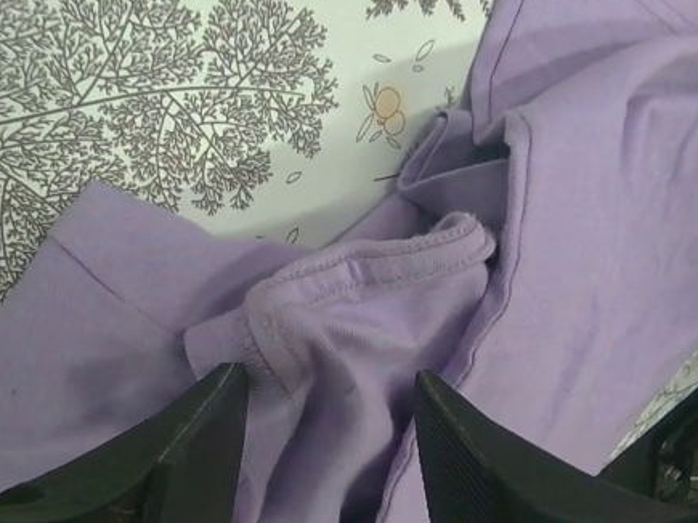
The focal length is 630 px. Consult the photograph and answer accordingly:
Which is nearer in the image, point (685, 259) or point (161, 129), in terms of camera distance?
point (161, 129)

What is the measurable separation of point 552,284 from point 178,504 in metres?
0.147

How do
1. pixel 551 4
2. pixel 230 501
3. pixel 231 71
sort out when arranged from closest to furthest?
pixel 230 501
pixel 231 71
pixel 551 4

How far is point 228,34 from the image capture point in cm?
17.0

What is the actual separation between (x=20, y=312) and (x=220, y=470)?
74mm

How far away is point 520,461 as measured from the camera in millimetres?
88

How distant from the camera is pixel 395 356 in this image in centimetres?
17.2

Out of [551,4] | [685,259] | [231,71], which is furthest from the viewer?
[685,259]

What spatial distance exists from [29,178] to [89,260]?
0.024 metres

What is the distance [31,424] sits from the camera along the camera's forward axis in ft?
0.509

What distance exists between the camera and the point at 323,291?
0.503 ft

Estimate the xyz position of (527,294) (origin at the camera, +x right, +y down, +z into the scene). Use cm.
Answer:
(5.3, 1.0, 19.0)

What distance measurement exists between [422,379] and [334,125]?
0.318 feet

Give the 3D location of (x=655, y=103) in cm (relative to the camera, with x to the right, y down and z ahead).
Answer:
(12.7, -6.5, 26.7)

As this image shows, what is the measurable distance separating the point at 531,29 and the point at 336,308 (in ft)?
0.468

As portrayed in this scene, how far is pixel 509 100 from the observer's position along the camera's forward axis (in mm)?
239

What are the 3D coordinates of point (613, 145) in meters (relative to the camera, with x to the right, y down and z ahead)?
(0.091, -0.040, 0.221)

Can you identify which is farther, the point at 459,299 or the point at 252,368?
the point at 459,299

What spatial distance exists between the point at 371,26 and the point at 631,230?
0.171 m

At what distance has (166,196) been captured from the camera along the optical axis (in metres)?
0.173

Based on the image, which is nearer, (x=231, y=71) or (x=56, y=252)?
(x=56, y=252)

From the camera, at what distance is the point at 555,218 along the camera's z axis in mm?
194

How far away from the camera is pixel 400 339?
0.556ft
